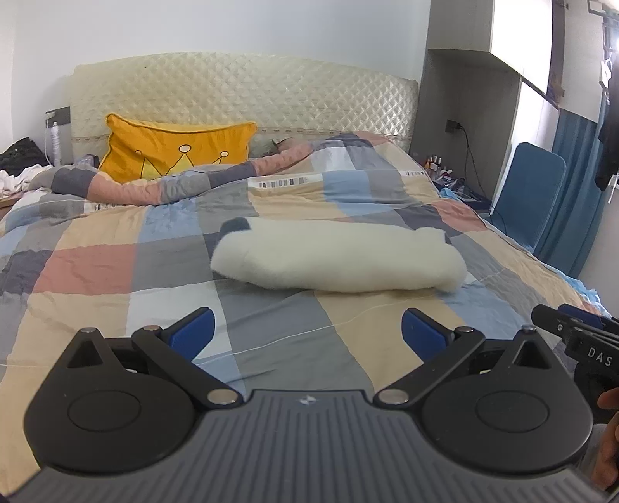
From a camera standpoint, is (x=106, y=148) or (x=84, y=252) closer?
(x=84, y=252)

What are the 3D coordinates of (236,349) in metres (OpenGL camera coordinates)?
(-0.105, -0.142, -0.395)

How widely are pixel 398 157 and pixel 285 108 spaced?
0.568 meters

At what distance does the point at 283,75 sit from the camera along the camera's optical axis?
3.836ft

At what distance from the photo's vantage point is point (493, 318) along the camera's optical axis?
49.1cm

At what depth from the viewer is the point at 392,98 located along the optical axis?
4.583ft

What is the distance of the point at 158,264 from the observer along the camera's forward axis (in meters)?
0.568

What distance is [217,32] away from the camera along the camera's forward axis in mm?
1048

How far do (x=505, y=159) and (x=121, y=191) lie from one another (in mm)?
1849

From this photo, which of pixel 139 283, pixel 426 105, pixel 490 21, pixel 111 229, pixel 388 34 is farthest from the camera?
pixel 426 105

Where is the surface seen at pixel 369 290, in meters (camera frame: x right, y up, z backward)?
(0.112, -0.073, -0.536)

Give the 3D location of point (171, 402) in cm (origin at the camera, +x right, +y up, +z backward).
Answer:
(-3.2, -3.5, -5.5)

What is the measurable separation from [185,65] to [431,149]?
4.922ft

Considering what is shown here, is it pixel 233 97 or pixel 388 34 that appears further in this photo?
pixel 388 34

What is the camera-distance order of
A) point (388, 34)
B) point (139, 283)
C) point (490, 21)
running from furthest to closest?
point (388, 34), point (490, 21), point (139, 283)

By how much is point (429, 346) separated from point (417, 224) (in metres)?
0.817

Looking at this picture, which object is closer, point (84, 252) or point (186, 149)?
point (84, 252)

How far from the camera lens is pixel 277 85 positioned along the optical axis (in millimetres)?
1182

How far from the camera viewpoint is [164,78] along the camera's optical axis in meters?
0.996

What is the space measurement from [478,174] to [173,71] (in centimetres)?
176.2

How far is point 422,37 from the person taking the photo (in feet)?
4.393

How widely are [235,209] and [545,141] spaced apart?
2.042 m

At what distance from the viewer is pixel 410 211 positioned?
89.9 cm
